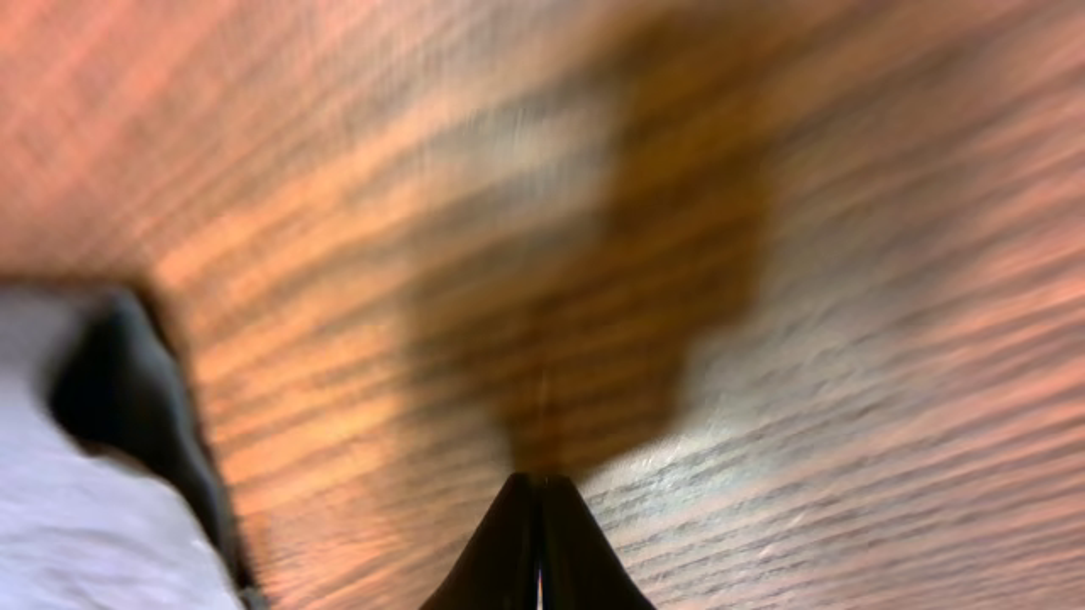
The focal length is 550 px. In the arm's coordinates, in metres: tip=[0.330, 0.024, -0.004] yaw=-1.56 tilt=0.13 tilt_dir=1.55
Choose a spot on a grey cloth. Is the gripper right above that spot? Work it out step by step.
Grey cloth: pixel (104, 541)
Going straight down, the gripper lands at: (540, 481)
Gap right in the image ~ -0.099 m
Gap up in the image ~ -0.030 m
Image right, in the arm's axes = (cos(yaw), sin(yaw)) = (cos(-1.56), sin(-1.56)) = (0.011, -1.000)
Image up, in the arm's axes = (-sin(yaw), cos(yaw)) = (1.000, 0.011)
Move = gap right * image right + gap up * image up = -0.099 * (0.011, -1.000) + (-0.030) * (1.000, 0.011) = (-0.031, 0.099) m
Target = tip + move = (0.330, 0.024) + (-0.031, 0.099) = (0.299, 0.123) m
Length of the move = sqrt((-0.031)**2 + 0.099**2) = 0.104 m
Lined up (within 0.02 m)? 0.104 >= 0.02, so no
